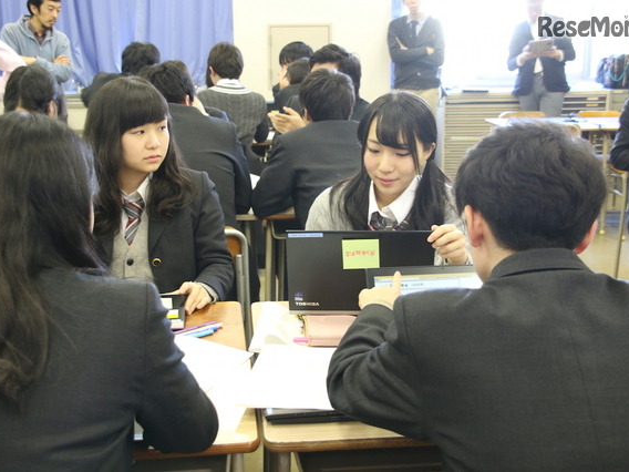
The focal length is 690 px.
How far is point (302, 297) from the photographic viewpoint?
69.0 inches

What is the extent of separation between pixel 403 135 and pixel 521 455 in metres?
1.21

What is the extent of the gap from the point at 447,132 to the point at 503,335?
20.1 ft

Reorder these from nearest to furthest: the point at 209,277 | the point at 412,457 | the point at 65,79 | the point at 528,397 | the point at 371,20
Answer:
the point at 528,397 → the point at 412,457 → the point at 209,277 → the point at 65,79 → the point at 371,20

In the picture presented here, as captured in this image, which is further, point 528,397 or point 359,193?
point 359,193

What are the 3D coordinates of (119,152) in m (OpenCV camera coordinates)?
(-0.58, -0.25, 2.05)

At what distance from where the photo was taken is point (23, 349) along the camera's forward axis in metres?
1.01

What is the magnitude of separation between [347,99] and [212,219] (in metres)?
1.32

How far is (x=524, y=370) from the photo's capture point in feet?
3.39

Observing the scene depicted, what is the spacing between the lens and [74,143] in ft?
3.70

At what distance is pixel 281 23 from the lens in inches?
276

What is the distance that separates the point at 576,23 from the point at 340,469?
6820 mm

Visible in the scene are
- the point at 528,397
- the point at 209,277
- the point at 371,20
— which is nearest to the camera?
the point at 528,397

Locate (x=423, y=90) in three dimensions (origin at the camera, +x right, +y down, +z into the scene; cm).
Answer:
(110, -147, 693)

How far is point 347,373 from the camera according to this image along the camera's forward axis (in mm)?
1246

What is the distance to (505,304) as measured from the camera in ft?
3.49

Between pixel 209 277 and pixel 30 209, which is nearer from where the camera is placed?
pixel 30 209

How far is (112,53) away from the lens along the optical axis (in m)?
6.71

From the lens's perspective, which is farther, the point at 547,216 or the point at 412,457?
the point at 412,457

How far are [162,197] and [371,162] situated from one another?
0.65m

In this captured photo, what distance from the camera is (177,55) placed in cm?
685

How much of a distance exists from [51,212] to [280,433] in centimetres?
62

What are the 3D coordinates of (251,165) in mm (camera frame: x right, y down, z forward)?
(-405, -455, 4444)
